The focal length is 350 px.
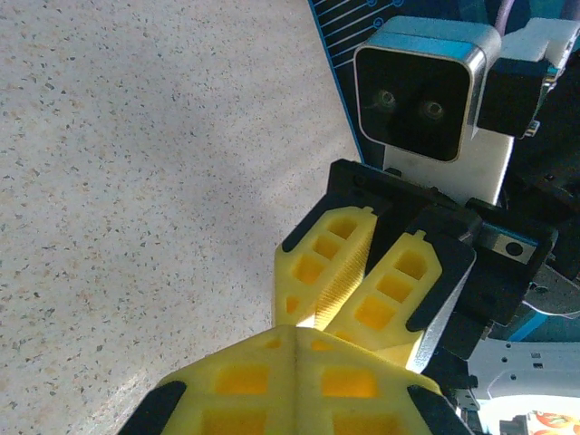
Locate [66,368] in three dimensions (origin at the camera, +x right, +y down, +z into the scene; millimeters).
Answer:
(-124, 84, 194)

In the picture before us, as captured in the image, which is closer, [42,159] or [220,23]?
[42,159]

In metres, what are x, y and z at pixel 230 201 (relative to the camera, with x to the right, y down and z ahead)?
(-0.056, -0.015, 0.334)

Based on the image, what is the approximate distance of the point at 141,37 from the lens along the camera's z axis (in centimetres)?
27.9

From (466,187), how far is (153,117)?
23.0 cm

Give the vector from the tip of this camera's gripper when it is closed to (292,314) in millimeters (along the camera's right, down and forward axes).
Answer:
(0, -1, 26)

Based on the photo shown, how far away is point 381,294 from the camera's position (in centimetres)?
11.8

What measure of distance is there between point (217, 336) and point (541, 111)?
265 millimetres

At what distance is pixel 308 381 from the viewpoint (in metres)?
0.064

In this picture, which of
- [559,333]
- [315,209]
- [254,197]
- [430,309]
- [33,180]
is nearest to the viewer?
[430,309]

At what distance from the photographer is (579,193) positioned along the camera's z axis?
0.184 meters

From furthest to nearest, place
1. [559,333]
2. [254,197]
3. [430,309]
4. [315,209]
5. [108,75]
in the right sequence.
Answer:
[559,333] → [254,197] → [108,75] → [315,209] → [430,309]

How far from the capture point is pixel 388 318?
4.53 inches

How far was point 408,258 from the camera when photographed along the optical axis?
0.129 meters

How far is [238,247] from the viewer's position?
0.332 m

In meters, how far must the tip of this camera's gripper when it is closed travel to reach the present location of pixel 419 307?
0.045

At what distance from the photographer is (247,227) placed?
1.141ft

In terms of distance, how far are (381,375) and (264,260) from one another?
0.978 feet

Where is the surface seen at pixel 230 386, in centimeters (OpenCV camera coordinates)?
(-1.2, 3.4, 7.1)

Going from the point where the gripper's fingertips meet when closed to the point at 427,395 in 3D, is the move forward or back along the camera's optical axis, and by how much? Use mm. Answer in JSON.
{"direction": "back", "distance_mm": 34}

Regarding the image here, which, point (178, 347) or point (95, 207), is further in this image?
point (178, 347)

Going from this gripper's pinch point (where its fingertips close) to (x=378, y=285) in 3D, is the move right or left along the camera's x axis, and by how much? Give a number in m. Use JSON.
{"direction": "right", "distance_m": 0.029}

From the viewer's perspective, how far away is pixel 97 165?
23.0 cm

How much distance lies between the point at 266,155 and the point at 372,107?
26.8cm

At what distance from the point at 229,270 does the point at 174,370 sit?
0.310 ft

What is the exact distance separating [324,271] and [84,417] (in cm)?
17.3

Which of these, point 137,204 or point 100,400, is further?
point 137,204
